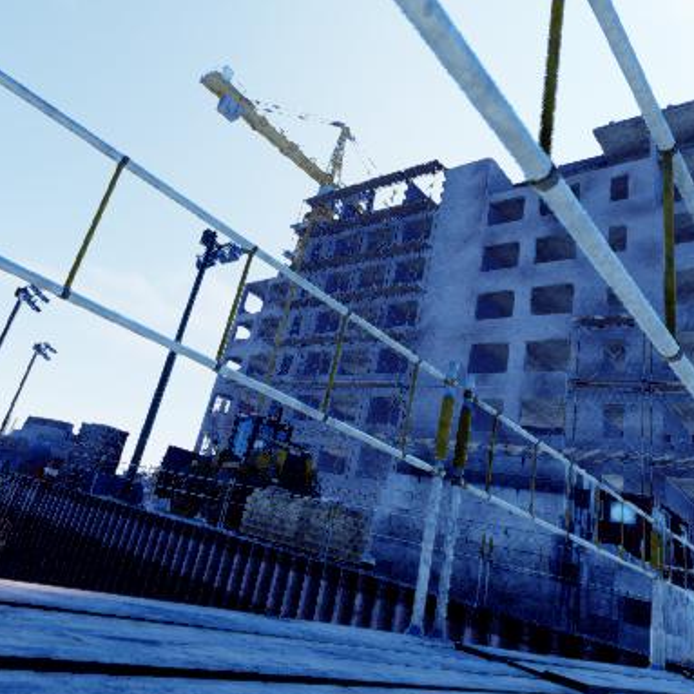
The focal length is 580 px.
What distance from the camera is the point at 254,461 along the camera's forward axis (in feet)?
68.4

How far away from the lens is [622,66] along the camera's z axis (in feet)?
3.76

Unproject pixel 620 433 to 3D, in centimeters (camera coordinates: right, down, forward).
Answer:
(1825, 559, 4152)

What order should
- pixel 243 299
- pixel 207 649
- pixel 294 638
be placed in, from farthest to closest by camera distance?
pixel 243 299, pixel 294 638, pixel 207 649

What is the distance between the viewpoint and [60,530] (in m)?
21.4

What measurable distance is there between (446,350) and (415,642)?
41.4m

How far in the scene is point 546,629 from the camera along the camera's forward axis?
10523mm

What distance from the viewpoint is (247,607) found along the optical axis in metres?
14.6

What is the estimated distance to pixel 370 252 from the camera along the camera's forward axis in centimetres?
5068

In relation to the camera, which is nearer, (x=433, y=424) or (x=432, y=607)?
(x=432, y=607)

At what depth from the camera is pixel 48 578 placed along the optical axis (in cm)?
2057

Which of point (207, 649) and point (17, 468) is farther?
point (17, 468)

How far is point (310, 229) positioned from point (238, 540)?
1713 inches

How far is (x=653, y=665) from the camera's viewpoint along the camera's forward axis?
5.80 m

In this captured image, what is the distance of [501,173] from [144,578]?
4268 centimetres

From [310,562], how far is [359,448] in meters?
31.3

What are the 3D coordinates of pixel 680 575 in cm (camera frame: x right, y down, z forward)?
(1212, 821, 2337)

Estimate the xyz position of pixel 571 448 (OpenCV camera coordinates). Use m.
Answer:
(12.18, 5.36, 33.72)

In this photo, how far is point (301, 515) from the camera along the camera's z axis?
1587 centimetres

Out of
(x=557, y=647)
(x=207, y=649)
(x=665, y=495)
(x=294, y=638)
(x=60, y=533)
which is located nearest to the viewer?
(x=207, y=649)

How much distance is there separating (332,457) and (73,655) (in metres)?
54.9

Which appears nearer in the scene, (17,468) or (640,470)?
(17,468)

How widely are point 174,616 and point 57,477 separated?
86.8ft
